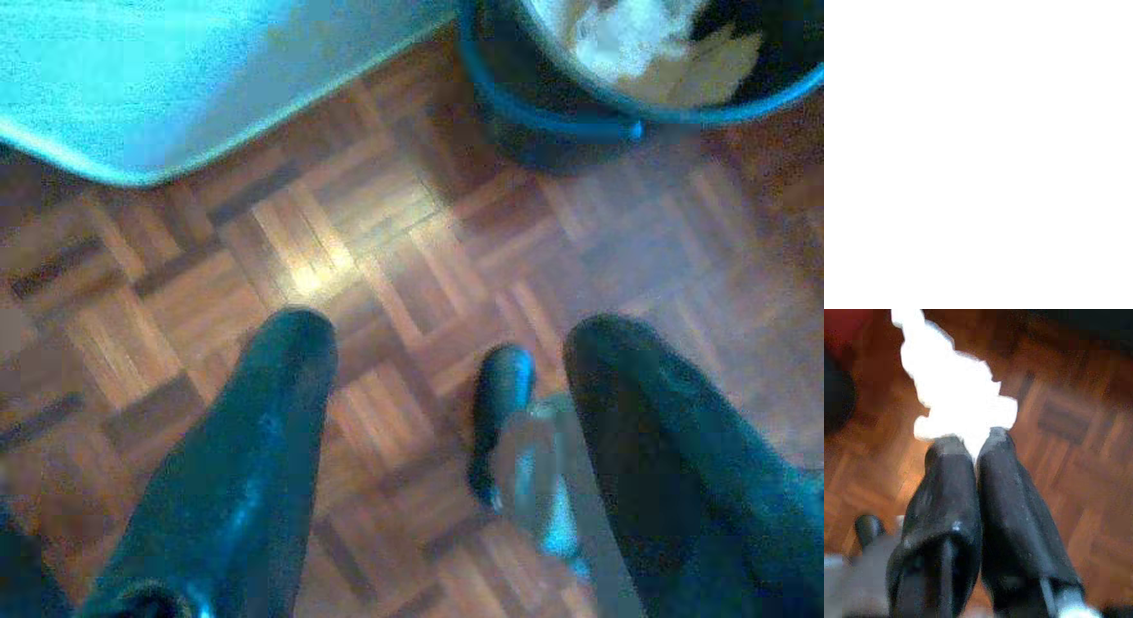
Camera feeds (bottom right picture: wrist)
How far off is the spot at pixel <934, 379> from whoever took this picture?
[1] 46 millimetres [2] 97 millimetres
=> [2]
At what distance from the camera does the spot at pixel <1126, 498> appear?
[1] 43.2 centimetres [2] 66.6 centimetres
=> [2]
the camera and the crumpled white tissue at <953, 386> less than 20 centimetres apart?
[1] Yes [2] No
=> [1]
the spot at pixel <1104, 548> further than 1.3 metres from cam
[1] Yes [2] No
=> [2]
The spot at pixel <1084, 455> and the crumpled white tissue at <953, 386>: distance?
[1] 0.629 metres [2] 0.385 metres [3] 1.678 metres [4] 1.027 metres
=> [1]
